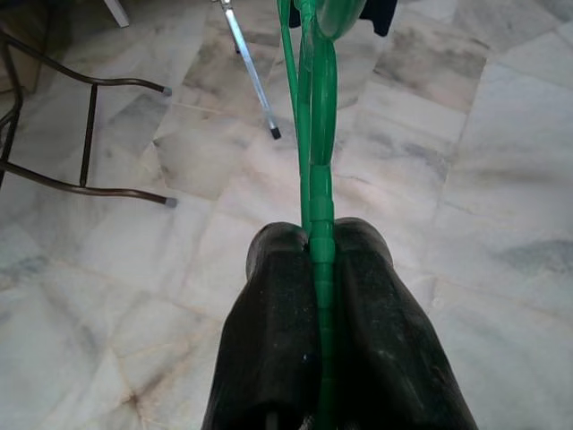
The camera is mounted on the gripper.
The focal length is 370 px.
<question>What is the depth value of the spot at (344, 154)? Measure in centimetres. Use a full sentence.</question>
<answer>Relative to the camera, the spot at (344, 154) sits at a depth of 96.1cm.</answer>
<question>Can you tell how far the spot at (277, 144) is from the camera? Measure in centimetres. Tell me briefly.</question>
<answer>The spot at (277, 144) appears at a camera distance of 100.6cm.</answer>
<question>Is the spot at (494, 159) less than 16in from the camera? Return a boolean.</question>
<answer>False</answer>
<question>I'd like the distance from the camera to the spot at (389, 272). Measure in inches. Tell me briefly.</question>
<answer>The spot at (389, 272) lies at roughly 2.7in from the camera.</answer>
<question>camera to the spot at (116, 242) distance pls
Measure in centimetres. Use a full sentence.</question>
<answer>The z-distance from the camera to the spot at (116, 242) is 92.9cm.</answer>
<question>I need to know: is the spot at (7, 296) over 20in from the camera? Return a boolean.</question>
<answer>True</answer>
